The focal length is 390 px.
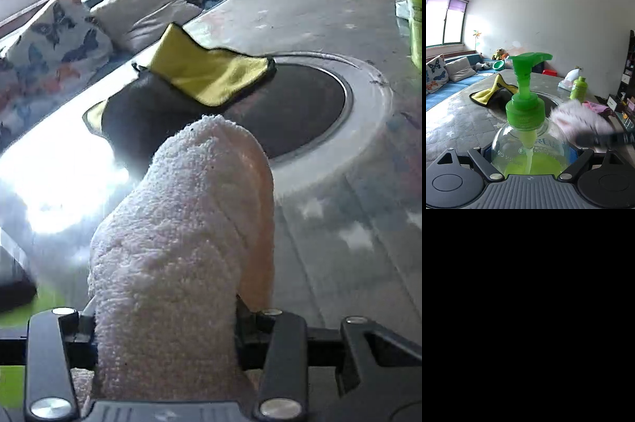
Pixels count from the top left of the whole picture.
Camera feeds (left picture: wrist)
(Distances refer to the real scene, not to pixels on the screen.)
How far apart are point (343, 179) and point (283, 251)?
0.08 metres

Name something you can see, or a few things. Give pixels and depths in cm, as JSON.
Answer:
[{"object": "folded white towel", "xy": [186, 235], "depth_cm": 10.8}]

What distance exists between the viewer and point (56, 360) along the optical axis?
6.9cm

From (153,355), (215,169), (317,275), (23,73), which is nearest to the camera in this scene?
(153,355)

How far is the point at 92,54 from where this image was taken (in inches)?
72.26

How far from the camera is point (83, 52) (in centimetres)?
181.0

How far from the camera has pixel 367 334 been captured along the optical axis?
8.2 centimetres

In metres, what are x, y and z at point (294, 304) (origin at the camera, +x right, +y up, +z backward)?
(0.050, -0.055, -0.223)

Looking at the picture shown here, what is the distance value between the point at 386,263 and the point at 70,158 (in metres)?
0.38

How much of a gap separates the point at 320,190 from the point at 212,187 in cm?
18.8

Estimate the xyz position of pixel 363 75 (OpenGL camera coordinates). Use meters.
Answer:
(0.178, 0.152, -0.406)

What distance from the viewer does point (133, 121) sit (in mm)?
423

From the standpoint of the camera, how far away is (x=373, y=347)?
0.266ft

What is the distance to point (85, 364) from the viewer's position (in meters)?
0.09

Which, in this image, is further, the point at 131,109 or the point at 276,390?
the point at 131,109

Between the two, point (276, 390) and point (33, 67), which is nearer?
point (276, 390)

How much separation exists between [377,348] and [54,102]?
1.78m

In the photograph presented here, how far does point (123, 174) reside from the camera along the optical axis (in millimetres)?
388
